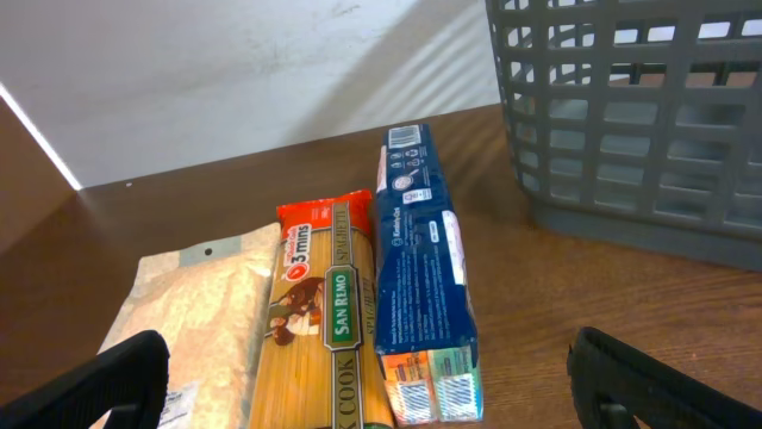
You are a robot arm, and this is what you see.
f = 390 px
Sliding the camera sideways to centre the grain bag at pixel x=195, y=316, which way should it move, right or left?
Answer: Left
Pushing it away from the image centre, which direction does the grain bag at pixel x=195, y=316 go: right or left?
Answer: Left
